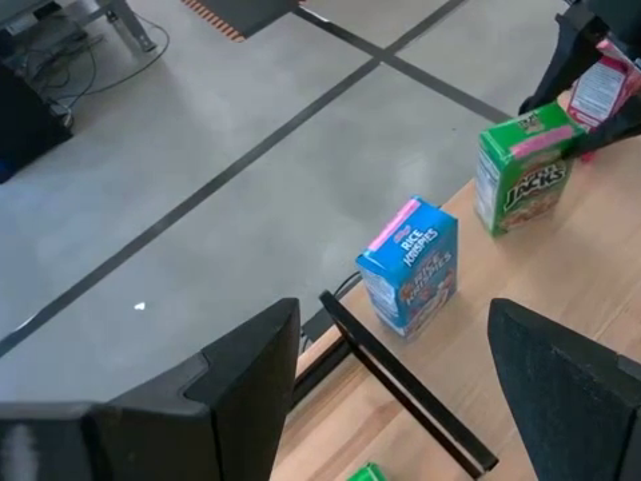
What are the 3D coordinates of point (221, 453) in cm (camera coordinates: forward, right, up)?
(6.3, -1.4, -3.1)

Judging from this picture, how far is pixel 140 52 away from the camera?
2.807 metres

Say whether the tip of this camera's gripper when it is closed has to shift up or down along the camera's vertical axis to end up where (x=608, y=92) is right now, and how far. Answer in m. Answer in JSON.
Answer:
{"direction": "up", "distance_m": 0.157}

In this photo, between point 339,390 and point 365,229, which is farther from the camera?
point 365,229

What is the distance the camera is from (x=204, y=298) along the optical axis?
172.7cm

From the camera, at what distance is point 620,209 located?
41.0 centimetres

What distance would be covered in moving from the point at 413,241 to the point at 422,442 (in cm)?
29.2

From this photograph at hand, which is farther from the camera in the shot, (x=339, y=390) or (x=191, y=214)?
(x=191, y=214)

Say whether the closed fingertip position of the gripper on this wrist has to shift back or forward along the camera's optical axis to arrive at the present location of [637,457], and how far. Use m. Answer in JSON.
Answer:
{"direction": "back", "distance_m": 0.055}

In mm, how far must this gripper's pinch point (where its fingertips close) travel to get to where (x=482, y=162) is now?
312

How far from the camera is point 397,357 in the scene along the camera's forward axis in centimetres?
39.3

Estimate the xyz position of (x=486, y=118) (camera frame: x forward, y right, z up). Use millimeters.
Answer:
(1856, 738, 542)

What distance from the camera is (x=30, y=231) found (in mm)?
2174

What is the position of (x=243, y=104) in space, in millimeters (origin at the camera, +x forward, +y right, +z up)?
(2297, -393, 705)

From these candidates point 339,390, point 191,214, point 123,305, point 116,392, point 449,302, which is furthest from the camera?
point 191,214

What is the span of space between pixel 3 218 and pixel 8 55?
1.014 m

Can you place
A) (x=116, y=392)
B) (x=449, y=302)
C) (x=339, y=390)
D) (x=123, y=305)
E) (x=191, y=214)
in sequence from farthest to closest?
(x=191, y=214)
(x=123, y=305)
(x=116, y=392)
(x=339, y=390)
(x=449, y=302)

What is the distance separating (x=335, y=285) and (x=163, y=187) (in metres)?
1.027

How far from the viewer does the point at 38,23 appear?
2796mm

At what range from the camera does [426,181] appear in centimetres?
175.9

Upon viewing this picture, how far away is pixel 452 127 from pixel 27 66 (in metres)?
2.614

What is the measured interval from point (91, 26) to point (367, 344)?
3556 mm

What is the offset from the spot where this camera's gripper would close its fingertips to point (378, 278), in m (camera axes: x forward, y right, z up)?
(0.203, 0.022, -0.008)

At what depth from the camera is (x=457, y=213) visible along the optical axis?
1.495 ft

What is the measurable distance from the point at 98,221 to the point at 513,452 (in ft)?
6.843

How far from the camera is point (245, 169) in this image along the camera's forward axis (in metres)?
2.050

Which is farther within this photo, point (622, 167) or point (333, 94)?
point (333, 94)
